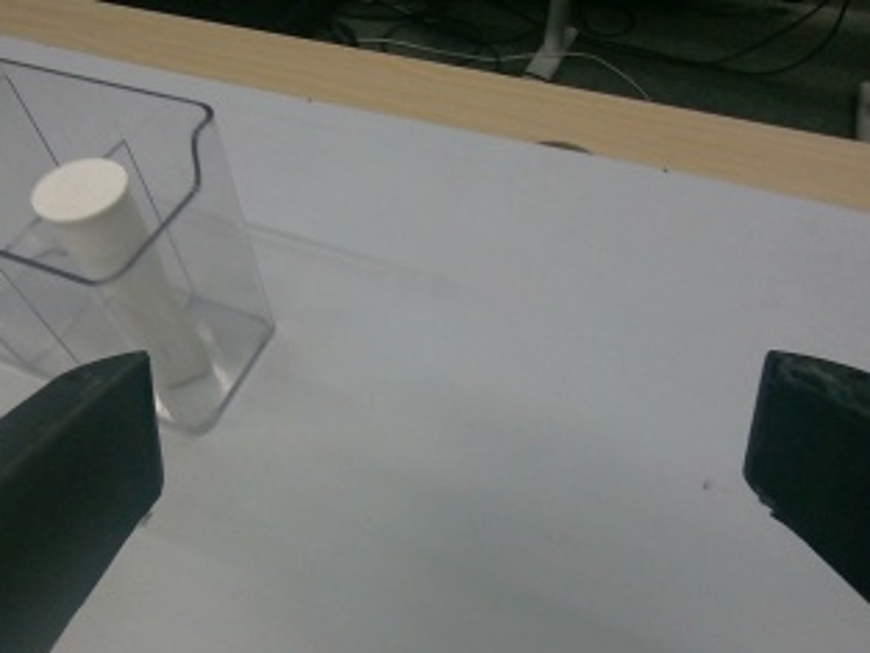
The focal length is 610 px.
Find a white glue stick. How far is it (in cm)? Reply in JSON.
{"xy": [81, 201], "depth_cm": 16.9}
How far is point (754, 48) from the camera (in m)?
1.460
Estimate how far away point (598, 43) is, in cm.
149.5
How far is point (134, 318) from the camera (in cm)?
16.9
